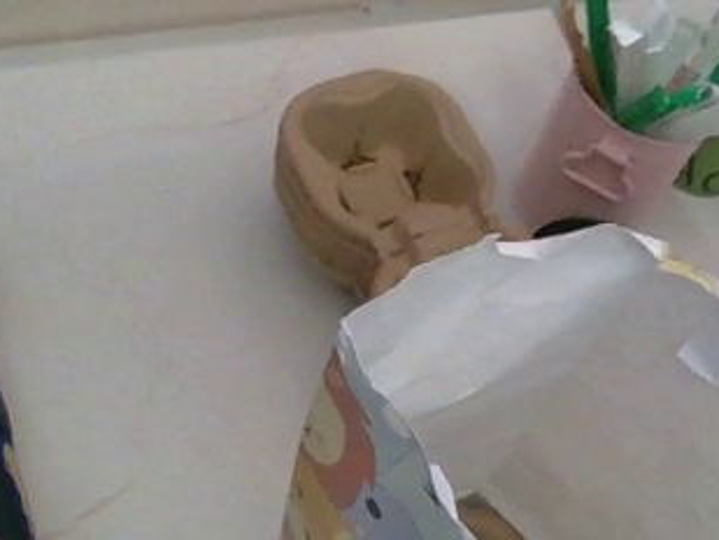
What's the z-distance of the pink cup @ [610, 136] from the camera, in cm?
About 50.8 cm
The point at [310, 503] — depth, in cm?
About 25.8 cm
What depth would a depth sensor at the camera report for the point at [19, 89], in cm?
About 58.7 cm
Which is the more faraway one, the point at [15, 15] or the point at [292, 408]?
The point at [15, 15]
What distance separates the point at [650, 259] from the camera, in cm?
About 25.1 cm
what is distance of the point at [666, 94] to the camera
I need it in cm.
About 43.6 cm
